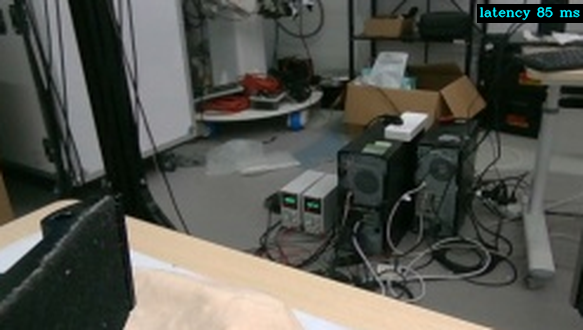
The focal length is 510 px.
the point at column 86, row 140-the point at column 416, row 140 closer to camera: the point at column 416, row 140
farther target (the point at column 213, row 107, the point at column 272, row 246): the point at column 213, row 107
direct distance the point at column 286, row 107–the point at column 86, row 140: 119 cm
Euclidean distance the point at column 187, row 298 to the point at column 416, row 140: 146 cm
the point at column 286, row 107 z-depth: 304 cm
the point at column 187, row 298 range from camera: 38 cm
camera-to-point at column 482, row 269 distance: 159 cm
